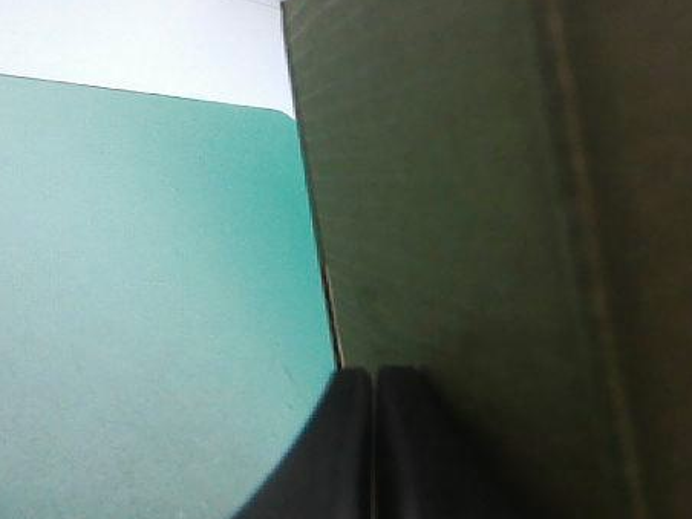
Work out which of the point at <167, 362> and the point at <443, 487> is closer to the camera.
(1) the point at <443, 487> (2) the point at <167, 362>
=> (1) the point at <443, 487>
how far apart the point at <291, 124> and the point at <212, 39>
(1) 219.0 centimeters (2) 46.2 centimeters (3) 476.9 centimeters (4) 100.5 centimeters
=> (1) 219.0 centimeters
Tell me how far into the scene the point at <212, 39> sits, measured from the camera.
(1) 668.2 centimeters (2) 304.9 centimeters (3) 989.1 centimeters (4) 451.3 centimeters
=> (2) 304.9 centimeters
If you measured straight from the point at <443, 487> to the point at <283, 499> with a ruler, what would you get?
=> 1.7 centimeters
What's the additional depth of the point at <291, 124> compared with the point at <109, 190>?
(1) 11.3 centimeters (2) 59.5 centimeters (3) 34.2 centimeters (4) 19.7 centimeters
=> (3) 34.2 centimeters
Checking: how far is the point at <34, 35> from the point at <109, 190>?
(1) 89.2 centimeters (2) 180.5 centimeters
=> (2) 180.5 centimeters
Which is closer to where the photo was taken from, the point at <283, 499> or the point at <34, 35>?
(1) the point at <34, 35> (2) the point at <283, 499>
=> (2) the point at <283, 499>
